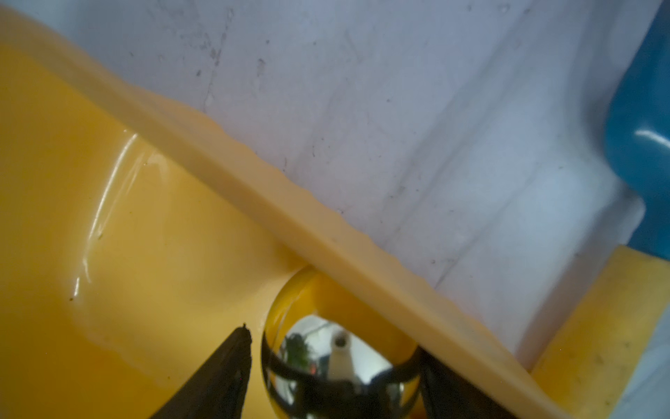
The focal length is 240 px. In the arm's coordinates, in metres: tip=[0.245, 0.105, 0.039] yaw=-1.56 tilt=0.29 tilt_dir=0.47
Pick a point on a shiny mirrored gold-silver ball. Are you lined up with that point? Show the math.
Shiny mirrored gold-silver ball: at (326, 377)
Going straight down, the gripper lands at: (332, 339)
Offset right in the image ~ 0.000 m
Offset up in the image ~ 0.004 m
Image right, in the arm's axes = (cos(yaw), sin(yaw)) = (cos(-1.56), sin(-1.56)) = (0.011, -1.000)
Image up, in the arm's axes = (-sin(yaw), cos(yaw)) = (1.000, 0.011)
Move = offset right * image right + offset up * image up = 0.000 * (0.011, -1.000) + 0.004 * (1.000, 0.011) = (0.004, 0.000) m
Target = tip + move = (0.245, 0.105) + (0.004, 0.000) = (0.249, 0.105) m
Distance to move = sqrt(0.004**2 + 0.000**2) = 0.004 m
Lined up (within 0.02 m)? 0.004 < 0.02, so yes
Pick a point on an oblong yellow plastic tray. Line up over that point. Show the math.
Oblong yellow plastic tray: at (108, 217)
Going straight down, the gripper lands at: (332, 339)
Offset right in the image ~ -0.122 m
Offset up in the image ~ 0.038 m
Image right, in the arm's axes = (cos(yaw), sin(yaw)) = (cos(-1.56), sin(-1.56)) = (0.011, -1.000)
Image up, in the arm's axes = (-sin(yaw), cos(yaw)) = (1.000, 0.011)
Move = offset right * image right + offset up * image up = -0.122 * (0.011, -1.000) + 0.038 * (1.000, 0.011) = (0.037, 0.122) m
Target = tip + move = (0.245, 0.105) + (0.037, 0.122) = (0.282, 0.227) m
Distance to move = sqrt(0.037**2 + 0.122**2) = 0.127 m
Lined up before the move (within 0.02 m)? 0.127 >= 0.02, so no
